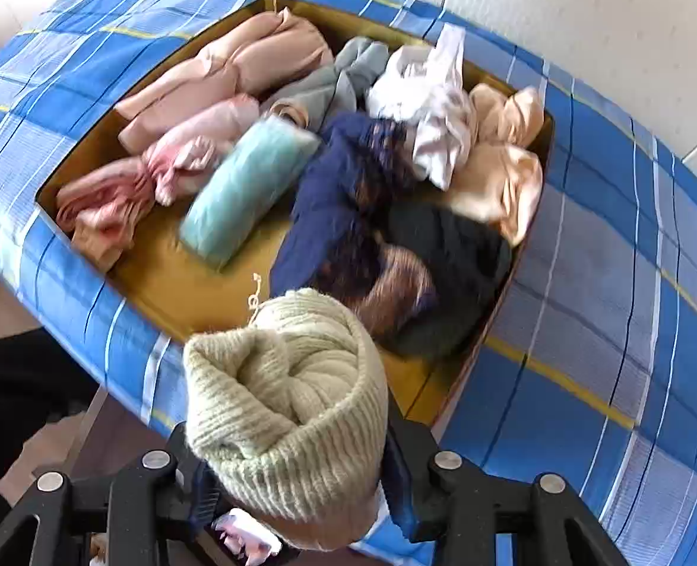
<question>How far away does the yellow tray at pixel <190, 289> sit from the point where this was shot? Measure in cm. Leave out the unit.</question>
<answer>22.1</answer>
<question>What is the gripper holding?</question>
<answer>A pale ribbed knitted item</answer>
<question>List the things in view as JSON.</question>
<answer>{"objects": ["rolled garments", "shallow box", "checked cloth", "knitted item", "gripper"]}</answer>
<question>In three-dimensional space, how far apart are the spot at <219, 321> and the spot at <265, 468>? Measure in cm. Leave out the unit.</question>
<answer>16.3</answer>
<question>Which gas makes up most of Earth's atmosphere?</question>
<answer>Nitrogen</answer>
<question>Between the yellow tray at pixel <190, 289> and the dark garments at pixel <368, 212>, how far is it? Measure in cm. Leave out the unit.</question>
<answer>12.3</answer>
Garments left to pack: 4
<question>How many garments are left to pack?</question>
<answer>There are 4 garments left to pack.</answer>
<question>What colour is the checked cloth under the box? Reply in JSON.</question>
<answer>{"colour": "blue"}</answer>
